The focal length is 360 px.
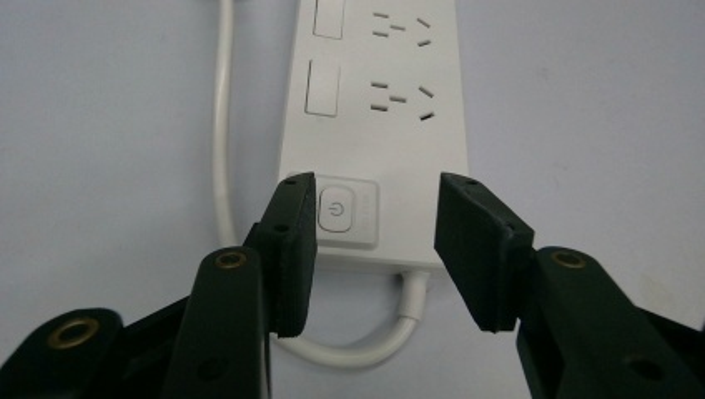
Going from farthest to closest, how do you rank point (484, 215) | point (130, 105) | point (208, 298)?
point (130, 105), point (484, 215), point (208, 298)

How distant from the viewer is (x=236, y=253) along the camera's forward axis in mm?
76

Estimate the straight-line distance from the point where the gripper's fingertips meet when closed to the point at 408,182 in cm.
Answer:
4.9

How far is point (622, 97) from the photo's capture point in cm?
23.8

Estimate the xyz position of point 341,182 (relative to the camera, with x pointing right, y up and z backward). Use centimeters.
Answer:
(-0.4, 0.7, -14.9)

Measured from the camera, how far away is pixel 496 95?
0.215 metres

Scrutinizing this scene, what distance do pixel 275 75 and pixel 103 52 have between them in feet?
0.274

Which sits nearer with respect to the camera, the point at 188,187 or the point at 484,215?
the point at 484,215

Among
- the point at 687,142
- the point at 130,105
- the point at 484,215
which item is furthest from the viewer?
the point at 687,142

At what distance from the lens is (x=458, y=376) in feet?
0.516

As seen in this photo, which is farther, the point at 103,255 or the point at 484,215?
the point at 103,255

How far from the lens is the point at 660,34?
0.269m

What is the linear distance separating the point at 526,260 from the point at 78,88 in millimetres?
200

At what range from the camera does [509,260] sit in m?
0.078

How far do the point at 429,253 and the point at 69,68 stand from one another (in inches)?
7.42

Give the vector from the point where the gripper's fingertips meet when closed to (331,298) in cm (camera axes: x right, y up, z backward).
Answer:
(-1.9, -3.7, -4.6)

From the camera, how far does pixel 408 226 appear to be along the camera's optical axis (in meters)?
0.150

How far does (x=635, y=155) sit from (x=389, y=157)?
0.567 ft

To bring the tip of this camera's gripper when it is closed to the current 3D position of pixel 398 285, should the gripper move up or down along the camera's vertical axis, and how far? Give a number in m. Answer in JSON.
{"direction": "down", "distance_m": 0.033}

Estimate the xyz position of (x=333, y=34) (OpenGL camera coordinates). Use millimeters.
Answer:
(-9, 81, -176)

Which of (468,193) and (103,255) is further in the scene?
(103,255)

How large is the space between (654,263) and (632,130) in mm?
87

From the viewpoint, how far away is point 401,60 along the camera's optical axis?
179 millimetres

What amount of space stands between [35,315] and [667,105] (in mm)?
369

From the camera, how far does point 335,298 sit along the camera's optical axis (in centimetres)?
15.8

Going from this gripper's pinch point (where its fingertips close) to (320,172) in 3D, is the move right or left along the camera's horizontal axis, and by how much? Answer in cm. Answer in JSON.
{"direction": "left", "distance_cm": 2.3}

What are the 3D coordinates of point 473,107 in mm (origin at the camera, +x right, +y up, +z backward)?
(71, 53, -209)
